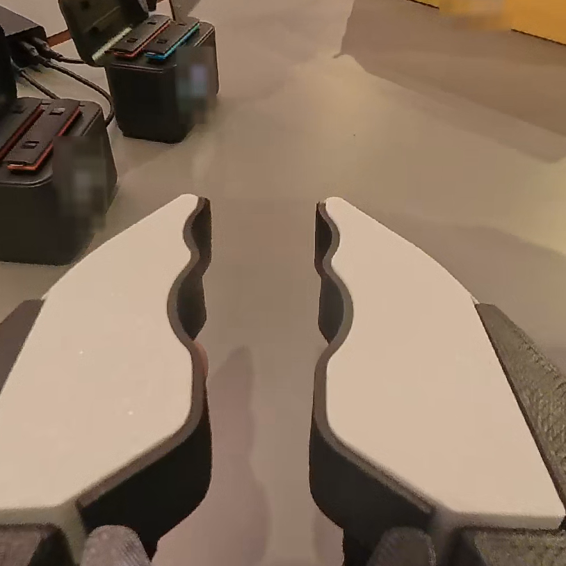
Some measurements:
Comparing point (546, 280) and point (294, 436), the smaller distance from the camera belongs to point (294, 436).
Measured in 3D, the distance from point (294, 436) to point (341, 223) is 0.11 m.
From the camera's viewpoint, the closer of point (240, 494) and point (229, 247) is point (240, 494).
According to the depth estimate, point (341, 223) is 0.11 m from the camera.
